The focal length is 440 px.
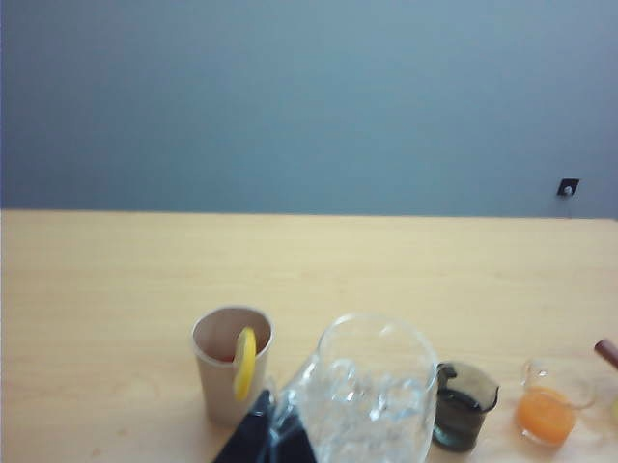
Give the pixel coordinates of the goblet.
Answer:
(372, 395)

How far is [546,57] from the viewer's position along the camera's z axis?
164.0 cm

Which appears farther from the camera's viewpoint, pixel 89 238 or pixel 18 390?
pixel 89 238

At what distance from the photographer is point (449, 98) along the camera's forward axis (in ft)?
5.40

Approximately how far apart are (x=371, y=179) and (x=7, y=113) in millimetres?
1279

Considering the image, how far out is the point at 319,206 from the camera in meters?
1.77

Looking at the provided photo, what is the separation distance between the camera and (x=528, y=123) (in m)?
1.78

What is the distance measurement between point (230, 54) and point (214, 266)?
1011mm

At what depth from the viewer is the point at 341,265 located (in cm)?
67.5

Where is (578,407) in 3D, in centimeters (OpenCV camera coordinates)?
(28.0, 18.7, 47.0)

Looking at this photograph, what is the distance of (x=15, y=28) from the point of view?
4.255 ft

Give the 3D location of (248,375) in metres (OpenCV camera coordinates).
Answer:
(-0.053, 0.110, 0.338)

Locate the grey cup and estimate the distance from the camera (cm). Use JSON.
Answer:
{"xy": [462, 409], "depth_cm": 39.2}

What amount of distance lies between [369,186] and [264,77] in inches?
23.15

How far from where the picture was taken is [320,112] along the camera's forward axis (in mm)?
1575

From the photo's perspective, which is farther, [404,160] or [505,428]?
[404,160]

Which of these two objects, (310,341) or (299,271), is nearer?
(310,341)

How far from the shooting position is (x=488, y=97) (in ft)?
5.51

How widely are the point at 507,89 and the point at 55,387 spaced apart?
68.17 inches
